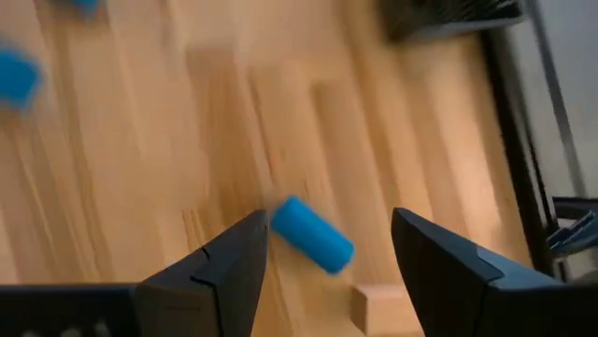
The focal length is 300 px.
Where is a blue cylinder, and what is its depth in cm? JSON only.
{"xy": [297, 224], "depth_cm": 22.3}
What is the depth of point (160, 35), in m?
0.22
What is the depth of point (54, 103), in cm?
20.3
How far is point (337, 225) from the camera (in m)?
0.25
